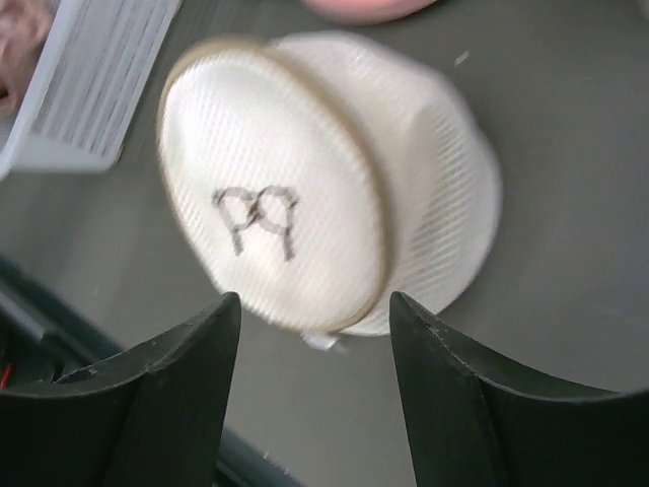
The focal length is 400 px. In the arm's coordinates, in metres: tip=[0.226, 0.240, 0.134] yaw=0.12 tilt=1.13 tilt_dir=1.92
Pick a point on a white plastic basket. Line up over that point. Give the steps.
White plastic basket: at (71, 122)
Going straight down, the gripper lands at: (359, 307)
Gap right in the image: about -0.238 m
Gap up in the image: about 0.149 m
Image right, in the arm's axes = (cos(yaw), sin(yaw)) = (cos(0.12), sin(0.12)) = (0.993, 0.120)
Image up, in the arm's axes = (-sin(yaw), cos(yaw)) = (-0.120, 0.993)
Move = gap right * image right + gap up * image up = -0.238 * (0.993, 0.120) + 0.149 * (-0.120, 0.993) = (-0.254, 0.119) m
New position = tip + move = (0.226, 0.240) + (-0.254, 0.119) = (-0.028, 0.359) m
Distance to move = sqrt((-0.254)^2 + 0.119^2) = 0.280 m
Lined up before the move (within 0.02 m)? 0.280 >= 0.02, so no
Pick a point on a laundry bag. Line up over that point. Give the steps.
Laundry bag: at (330, 169)
Going straight down, the gripper lands at: (359, 307)
Gap right in the image: about 0.001 m
Gap up in the image: about 0.056 m
Image right, in the arm's axes = (cos(yaw), sin(yaw)) = (cos(0.12), sin(0.12)) = (0.993, 0.120)
Image up, in the arm's axes = (-sin(yaw), cos(yaw)) = (-0.120, 0.993)
Move = gap right * image right + gap up * image up = 0.001 * (0.993, 0.120) + 0.056 * (-0.120, 0.993) = (-0.006, 0.056) m
New position = tip + move = (0.226, 0.240) + (-0.006, 0.056) = (0.220, 0.296) m
Distance to move = sqrt((-0.006)^2 + 0.056^2) = 0.056 m
Lined up before the move (within 0.02 m)? 0.056 >= 0.02, so no
